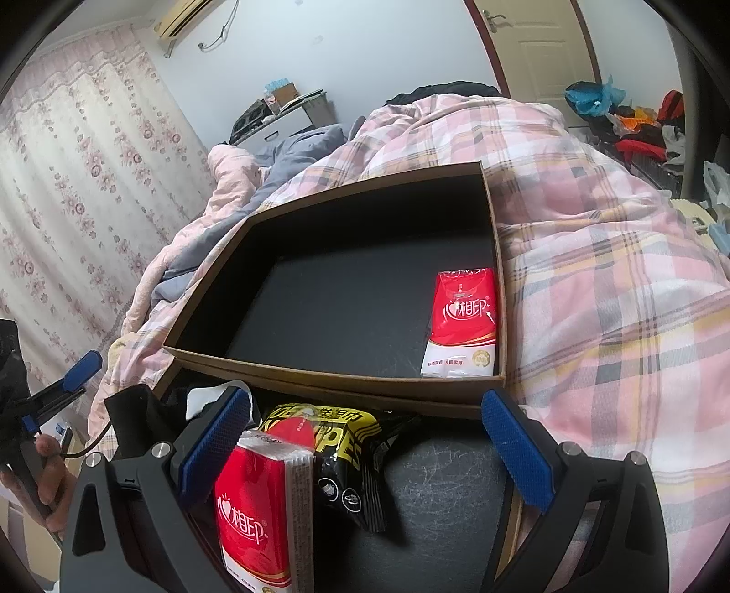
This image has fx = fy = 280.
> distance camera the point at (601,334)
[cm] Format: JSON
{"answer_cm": 11.9}
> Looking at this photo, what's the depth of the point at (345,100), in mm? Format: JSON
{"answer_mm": 1607}
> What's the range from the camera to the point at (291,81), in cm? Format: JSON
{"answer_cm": 149.3}
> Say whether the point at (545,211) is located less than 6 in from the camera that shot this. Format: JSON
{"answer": false}
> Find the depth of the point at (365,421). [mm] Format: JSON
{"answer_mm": 144}
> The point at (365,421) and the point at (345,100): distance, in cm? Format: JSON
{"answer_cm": 216.5}
